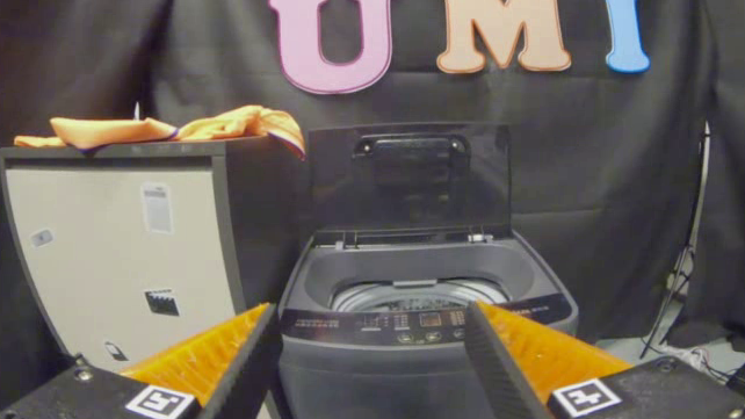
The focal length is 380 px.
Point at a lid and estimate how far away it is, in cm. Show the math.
Position in the image: (405, 178)
Endpoints: (311, 179), (510, 179)
Apparent size = 510 − 311 = 199 px
Physical size ≈ 33.4 cm
Distance from the camera = focal length × physical size / apparent size = 380 × 33.4 / 199 = 63.8 cm
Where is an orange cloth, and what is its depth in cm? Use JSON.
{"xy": [251, 120], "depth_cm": 46.3}
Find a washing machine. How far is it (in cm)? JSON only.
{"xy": [416, 251], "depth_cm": 60.7}
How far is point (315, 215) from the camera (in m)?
0.626
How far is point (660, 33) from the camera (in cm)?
79.5
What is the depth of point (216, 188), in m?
0.351
